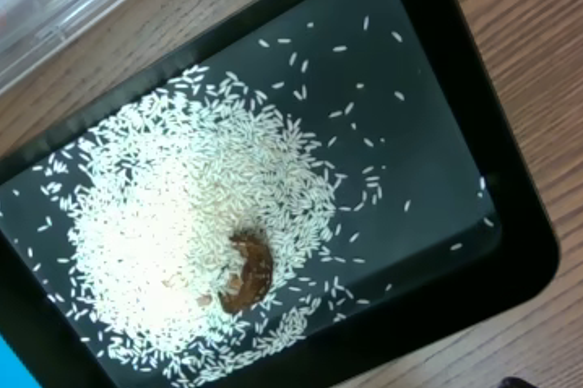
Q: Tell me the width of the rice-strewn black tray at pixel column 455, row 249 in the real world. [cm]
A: 19.4 cm
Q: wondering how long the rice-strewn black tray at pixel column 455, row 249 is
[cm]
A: 27.3 cm
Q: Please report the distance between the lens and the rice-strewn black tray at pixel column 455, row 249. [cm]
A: 29.2 cm
